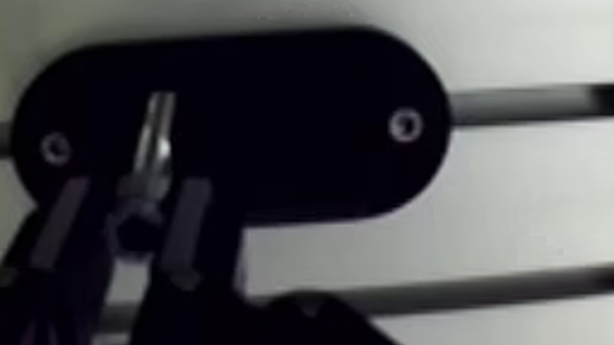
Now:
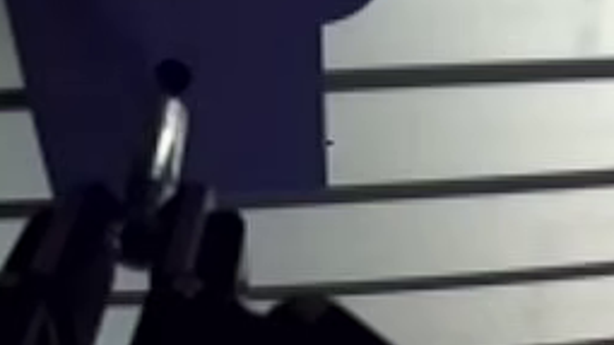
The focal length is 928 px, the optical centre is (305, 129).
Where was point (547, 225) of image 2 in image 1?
out of view
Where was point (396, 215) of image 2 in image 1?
out of view
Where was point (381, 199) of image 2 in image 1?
out of view
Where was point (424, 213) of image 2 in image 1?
out of view
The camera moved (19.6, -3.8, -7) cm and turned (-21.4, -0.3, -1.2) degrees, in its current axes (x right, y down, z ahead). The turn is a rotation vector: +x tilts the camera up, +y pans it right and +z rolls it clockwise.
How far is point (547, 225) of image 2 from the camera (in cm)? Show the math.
Same point in image 1: out of view, so can't triangulate
Depth ≈ 35.3 cm
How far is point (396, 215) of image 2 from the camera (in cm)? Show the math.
Same point in image 1: out of view, so can't triangulate
Depth ≈ 34.7 cm
